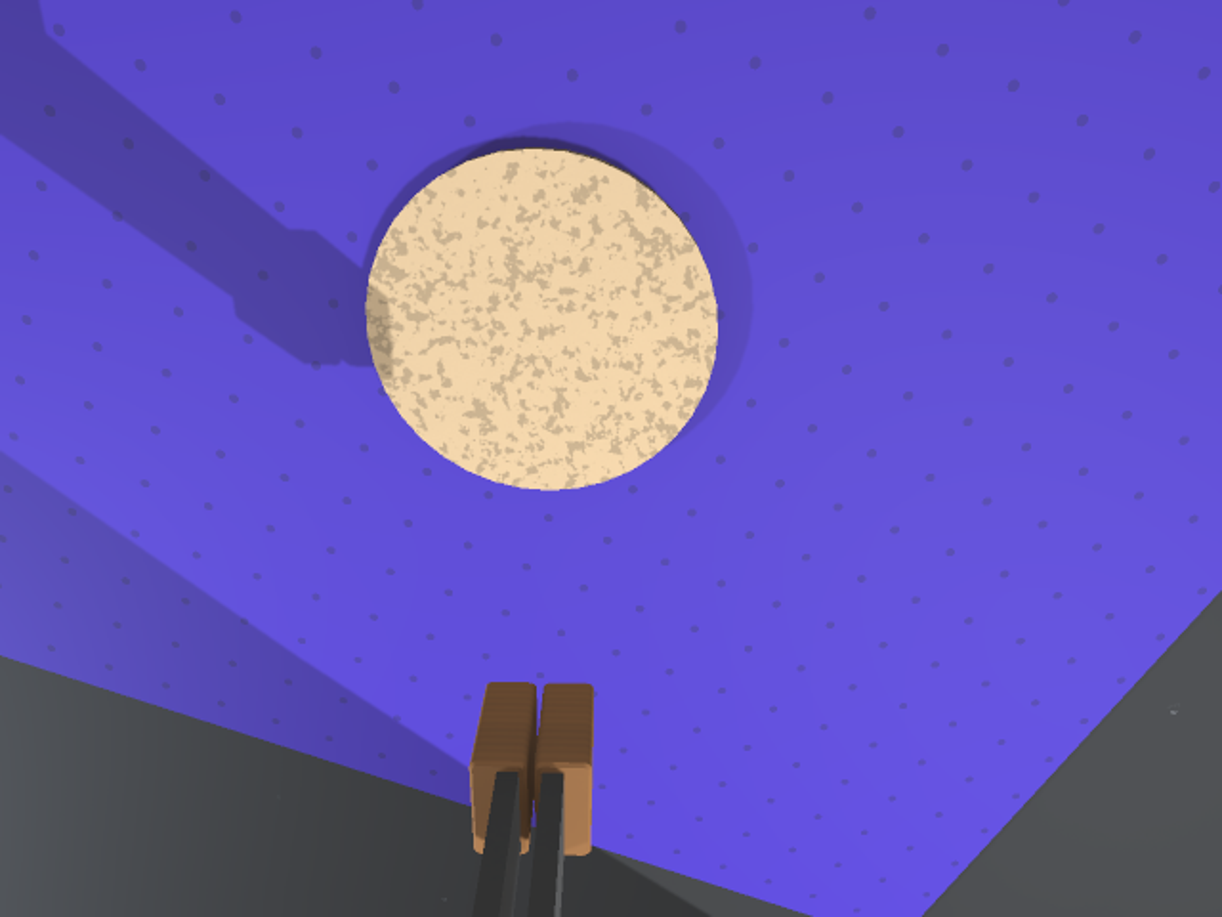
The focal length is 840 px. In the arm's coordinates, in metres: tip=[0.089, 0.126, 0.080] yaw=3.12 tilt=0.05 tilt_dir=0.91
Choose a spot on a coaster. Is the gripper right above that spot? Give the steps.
Coaster: pixel (541, 318)
Where the gripper would land: (576, 481)
Gap right in the picture: about -0.008 m
Gap up in the picture: about 0.047 m
Picture right, in the arm's axes = (cos(yaw), sin(yaw)) = (cos(3.12), sin(3.12)) = (-1.000, 0.022)
Picture up, in the arm's axes = (-sin(yaw), cos(yaw)) = (-0.022, -1.000)
Move = gap right * picture right + gap up * picture up = -0.008 * (-1.000, 0.022) + 0.047 * (-0.022, -1.000) = (0.007, -0.047) m
New position = tip + move = (0.089, 0.126) + (0.007, -0.047) = (0.096, 0.079) m
Distance to move = sqrt(0.007^2 + (-0.047)^2) = 0.048 m
Lined up (within 0.02 m)? 0.048 >= 0.02, so no
